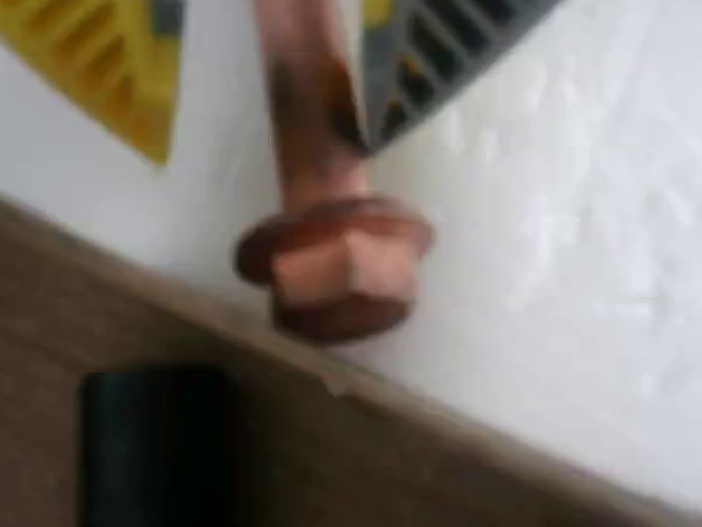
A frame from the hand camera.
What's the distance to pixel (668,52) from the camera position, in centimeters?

The depth is 12.7 cm.

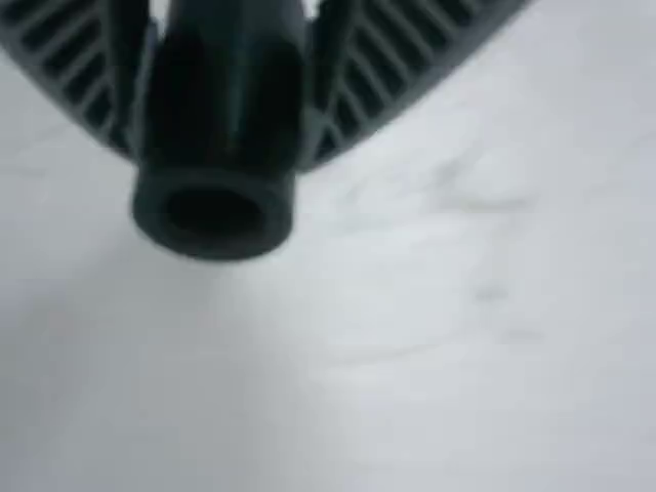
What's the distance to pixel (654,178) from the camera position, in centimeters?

The depth is 14.3 cm.

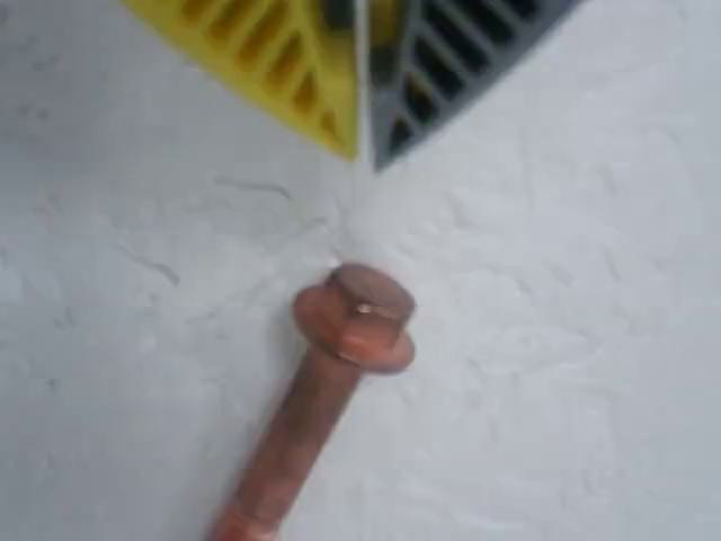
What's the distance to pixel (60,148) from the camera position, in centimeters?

The depth is 14.9 cm.

